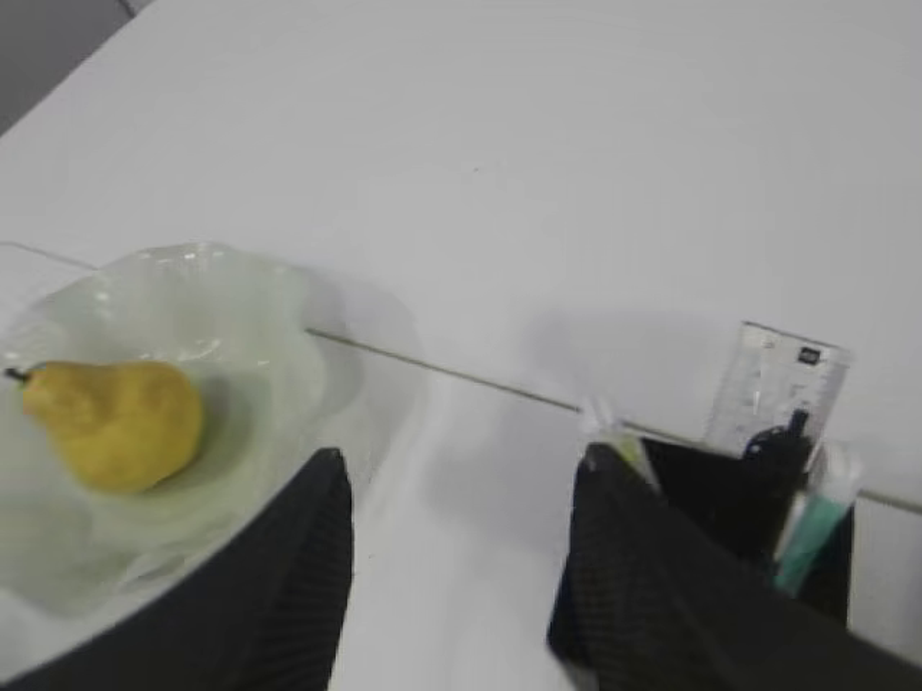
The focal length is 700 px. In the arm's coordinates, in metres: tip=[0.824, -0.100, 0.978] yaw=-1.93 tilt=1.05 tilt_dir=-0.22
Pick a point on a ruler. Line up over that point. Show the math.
Ruler: pixel (782, 373)
Going straight down, the gripper lands at: (538, 610)
Gap right in the picture ≈ 0.078 m
Gap up in the picture ≈ 0.052 m
Picture right, in the arm's axes = (cos(yaw), sin(yaw)) = (cos(-1.93), sin(-1.93)) = (-0.352, -0.936)
Picture up, in the arm's axes = (-sin(yaw), cos(yaw)) = (0.936, -0.352)
Move = gap right · picture right + gap up · picture up = 0.078 · (-0.352, -0.936) + 0.052 · (0.936, -0.352) = (0.021, -0.091) m
New position = tip + move = (0.824, -0.100) + (0.021, -0.091) = (0.845, -0.191) m
Distance to move = √(0.021² + (-0.091)²) = 0.093 m
Lined up before the move (within 0.02 m)? 0.093 ≥ 0.02, so no
